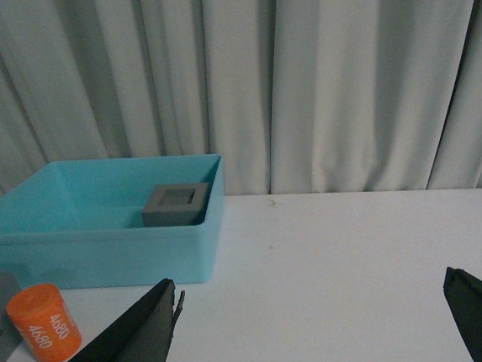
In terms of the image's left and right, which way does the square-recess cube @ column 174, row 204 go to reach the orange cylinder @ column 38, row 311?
Left.

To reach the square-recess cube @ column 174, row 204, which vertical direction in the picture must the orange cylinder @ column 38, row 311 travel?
Up.

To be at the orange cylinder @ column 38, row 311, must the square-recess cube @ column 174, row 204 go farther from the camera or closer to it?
Closer.

